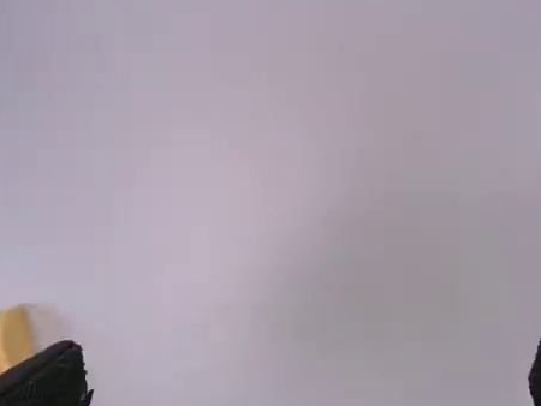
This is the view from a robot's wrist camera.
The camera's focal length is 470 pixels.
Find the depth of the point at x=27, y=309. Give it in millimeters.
236

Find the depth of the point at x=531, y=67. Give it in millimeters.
208

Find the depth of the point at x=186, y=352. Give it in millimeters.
224

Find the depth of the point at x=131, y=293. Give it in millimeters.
229

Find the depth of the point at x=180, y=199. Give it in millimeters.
227

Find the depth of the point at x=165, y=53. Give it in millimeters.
231

